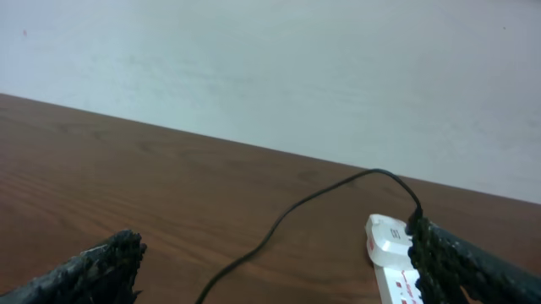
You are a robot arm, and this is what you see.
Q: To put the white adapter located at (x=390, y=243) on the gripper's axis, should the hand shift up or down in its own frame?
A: Down
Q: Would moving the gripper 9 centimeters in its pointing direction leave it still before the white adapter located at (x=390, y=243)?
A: Yes
